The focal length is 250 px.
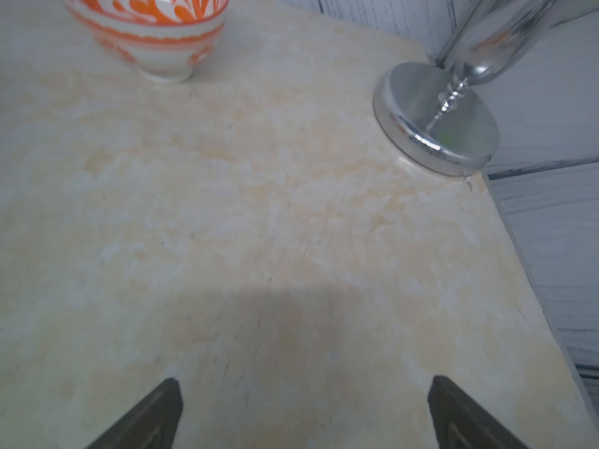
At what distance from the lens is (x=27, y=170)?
16.0 centimetres

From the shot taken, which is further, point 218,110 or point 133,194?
point 218,110

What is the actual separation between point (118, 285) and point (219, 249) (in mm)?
56

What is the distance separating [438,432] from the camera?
0.269 ft

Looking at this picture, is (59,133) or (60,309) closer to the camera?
(60,309)

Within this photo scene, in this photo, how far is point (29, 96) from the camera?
0.184 m

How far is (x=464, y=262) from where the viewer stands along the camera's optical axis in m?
0.211

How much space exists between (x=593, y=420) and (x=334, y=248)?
225 millimetres

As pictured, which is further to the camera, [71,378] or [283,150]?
[283,150]

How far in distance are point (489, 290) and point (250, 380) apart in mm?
201

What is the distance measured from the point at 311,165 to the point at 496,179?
274 mm

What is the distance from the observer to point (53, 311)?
0.427 feet

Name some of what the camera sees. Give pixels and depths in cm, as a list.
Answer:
- orange-patterned bowl (154, 34): 16.6 cm

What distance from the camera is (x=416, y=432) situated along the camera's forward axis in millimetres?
143

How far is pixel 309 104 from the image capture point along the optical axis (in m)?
0.255

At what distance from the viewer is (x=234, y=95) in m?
0.234

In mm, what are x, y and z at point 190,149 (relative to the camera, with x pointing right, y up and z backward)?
(-82, 53, -196)

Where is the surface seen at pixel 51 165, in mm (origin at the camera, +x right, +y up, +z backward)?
(-156, 34, -165)
